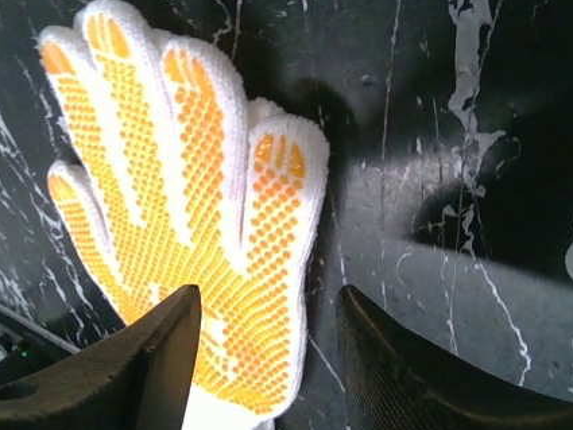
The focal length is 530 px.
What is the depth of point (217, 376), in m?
0.236
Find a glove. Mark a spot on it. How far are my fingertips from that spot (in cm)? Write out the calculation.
Where the fingertips would meet: at (268, 296), depth ≈ 14.9 cm
Glove: at (200, 183), depth ≈ 17.6 cm
Forward = object depth − fingertip depth = 17.6 − 14.9 = 2.7 cm
Right of the fingertips ≈ -2.3 cm
Down from the fingertips ≈ -3.4 cm
Total distance = √(forward² + right² + down²) = √(2.7² + (-2.3)² + (-3.4)²) = 4.9 cm
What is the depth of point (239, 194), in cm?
16.8
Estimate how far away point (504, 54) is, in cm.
11.3
